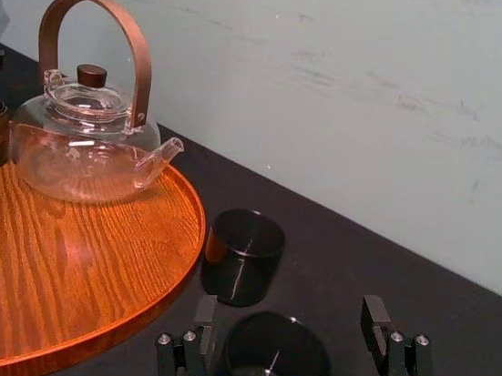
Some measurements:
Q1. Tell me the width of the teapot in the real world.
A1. My estimate is 5.7 inches.

